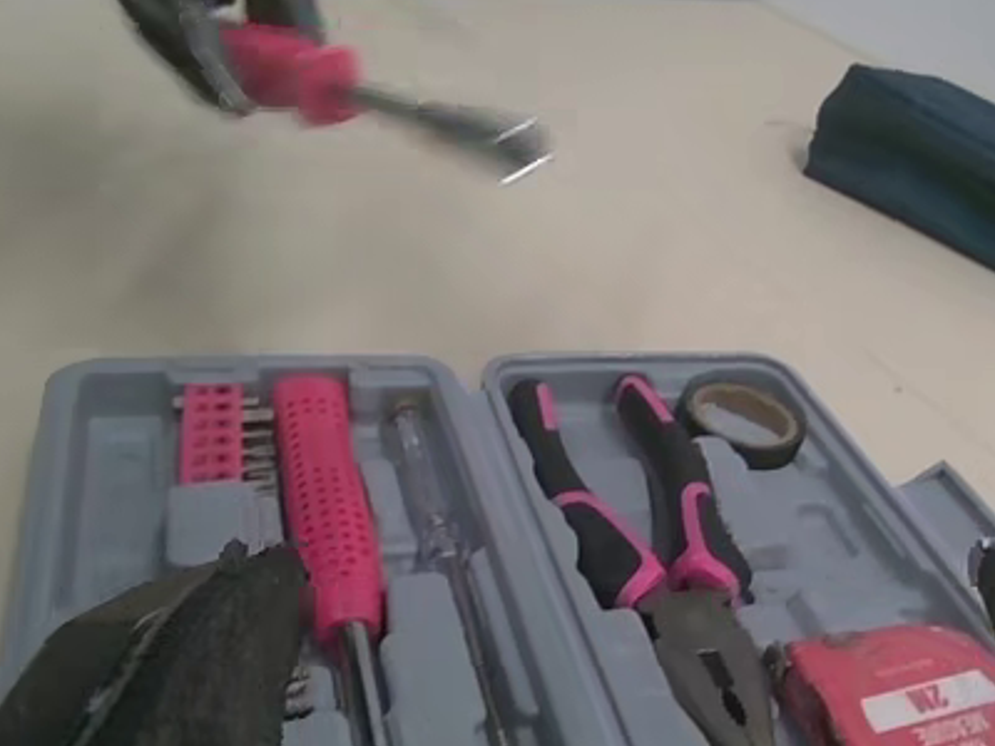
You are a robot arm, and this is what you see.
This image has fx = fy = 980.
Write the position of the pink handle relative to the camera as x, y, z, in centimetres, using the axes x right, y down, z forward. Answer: (-6.8, 0.7, 25.3)
